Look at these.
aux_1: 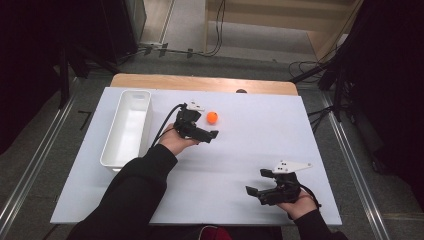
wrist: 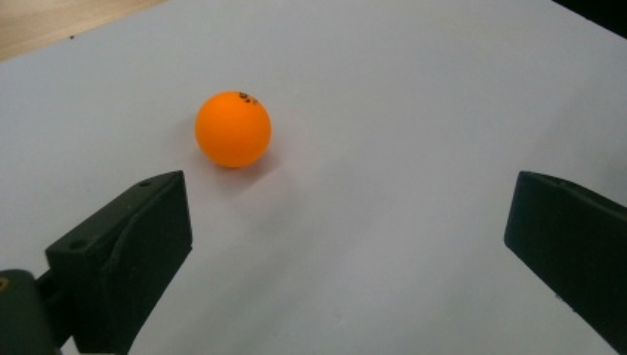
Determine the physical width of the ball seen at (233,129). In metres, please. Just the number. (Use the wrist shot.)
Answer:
0.039
